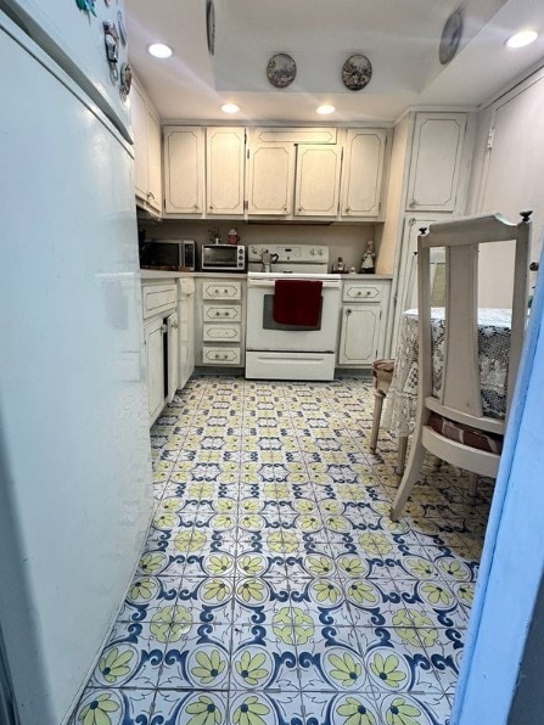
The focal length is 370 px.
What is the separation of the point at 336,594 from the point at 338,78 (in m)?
3.20

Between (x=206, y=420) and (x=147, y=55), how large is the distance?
2.15 metres

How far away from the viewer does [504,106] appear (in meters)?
2.61

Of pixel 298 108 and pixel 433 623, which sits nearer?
pixel 433 623

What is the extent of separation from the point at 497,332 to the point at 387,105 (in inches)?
99.8

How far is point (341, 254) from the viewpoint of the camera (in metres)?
3.65

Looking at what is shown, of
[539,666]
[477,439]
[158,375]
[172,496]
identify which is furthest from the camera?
[158,375]

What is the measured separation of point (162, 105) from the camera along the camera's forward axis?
2.79 m

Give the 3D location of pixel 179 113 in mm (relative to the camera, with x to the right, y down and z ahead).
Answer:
(-761, -2008, 2952)

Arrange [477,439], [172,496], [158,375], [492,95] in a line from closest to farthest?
1. [477,439]
2. [172,496]
3. [158,375]
4. [492,95]

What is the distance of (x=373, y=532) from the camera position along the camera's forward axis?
1.35m

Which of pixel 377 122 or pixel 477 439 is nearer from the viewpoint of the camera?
pixel 477 439

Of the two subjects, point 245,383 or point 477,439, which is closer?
point 477,439

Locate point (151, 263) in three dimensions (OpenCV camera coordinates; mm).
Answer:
(-1097, -889, 3246)

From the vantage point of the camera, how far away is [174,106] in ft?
9.23

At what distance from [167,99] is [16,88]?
107 inches

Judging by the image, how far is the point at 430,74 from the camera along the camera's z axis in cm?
262

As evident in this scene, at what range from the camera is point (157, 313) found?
188 centimetres

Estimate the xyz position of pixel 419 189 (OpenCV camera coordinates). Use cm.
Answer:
(114, -136, 302)

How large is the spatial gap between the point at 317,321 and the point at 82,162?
2.38 meters

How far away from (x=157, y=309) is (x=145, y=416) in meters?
0.86

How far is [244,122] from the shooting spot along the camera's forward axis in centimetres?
310

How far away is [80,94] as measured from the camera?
69 centimetres
